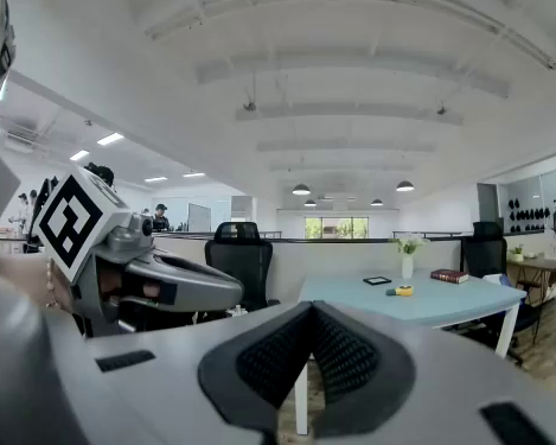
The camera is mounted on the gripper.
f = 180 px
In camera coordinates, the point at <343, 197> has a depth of 7.05 m.
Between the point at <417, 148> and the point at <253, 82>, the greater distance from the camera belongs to the point at <417, 148>.
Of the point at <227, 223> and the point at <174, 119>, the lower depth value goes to the point at <227, 223>.
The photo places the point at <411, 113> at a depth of 2.88 m.
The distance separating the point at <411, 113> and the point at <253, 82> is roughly 3.43 m.
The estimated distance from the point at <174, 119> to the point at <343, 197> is 6.35 m.
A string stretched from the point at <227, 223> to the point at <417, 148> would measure 5.45 m.
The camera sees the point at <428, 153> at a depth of 3.95 m.
